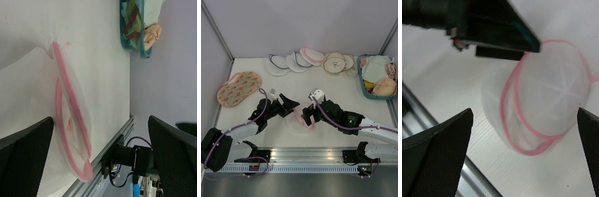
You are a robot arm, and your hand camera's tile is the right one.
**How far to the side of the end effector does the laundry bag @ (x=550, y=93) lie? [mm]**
right: 49 millimeters

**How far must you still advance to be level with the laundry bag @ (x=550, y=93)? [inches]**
5.3 inches

